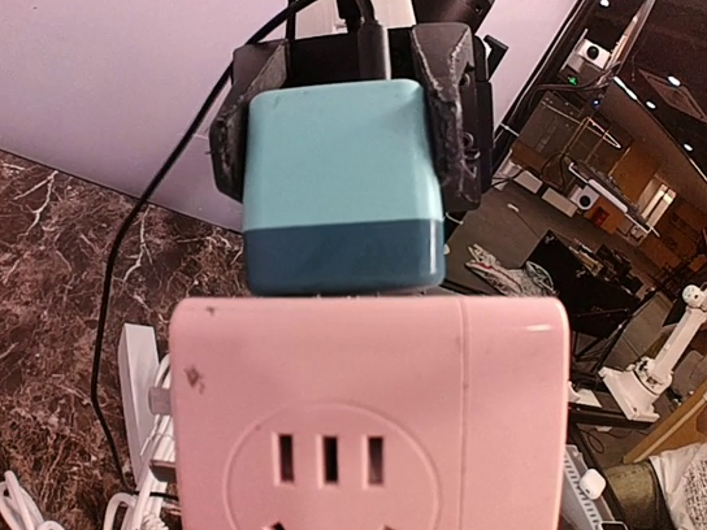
Determine whether the point at (x=337, y=283) is positioned at a distance of less than 20 cm from the camera. Yes.
quick q: the point at (x=404, y=73) farther from cam than the point at (x=216, y=395)? Yes.
Please identify which of the point at (x=502, y=38) and the point at (x=597, y=338) is nearest the camera. The point at (x=502, y=38).
Tell me the distance from the camera to the point at (x=385, y=164). (Unit: centimetres) 8.6 cm.
Find the distance between the point at (x=43, y=172) and the camera. (Unit: centimetres) 58.2 cm.
